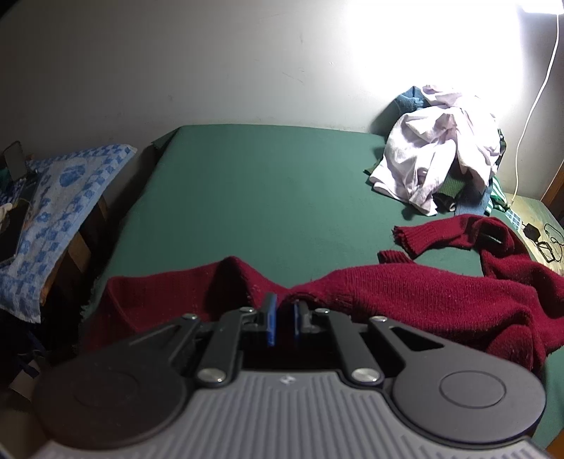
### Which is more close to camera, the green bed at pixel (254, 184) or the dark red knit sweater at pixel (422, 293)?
The dark red knit sweater

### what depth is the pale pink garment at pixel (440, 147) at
Around 0.437m

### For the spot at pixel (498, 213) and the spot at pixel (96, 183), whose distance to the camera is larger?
The spot at pixel (498, 213)

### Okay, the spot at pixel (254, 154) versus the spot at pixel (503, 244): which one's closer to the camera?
The spot at pixel (503, 244)

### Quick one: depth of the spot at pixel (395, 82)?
Around 0.579m

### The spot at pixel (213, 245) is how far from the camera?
Around 0.332m

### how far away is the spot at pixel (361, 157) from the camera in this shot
Around 0.563m

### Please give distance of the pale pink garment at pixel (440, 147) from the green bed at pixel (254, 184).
Around 0.363m

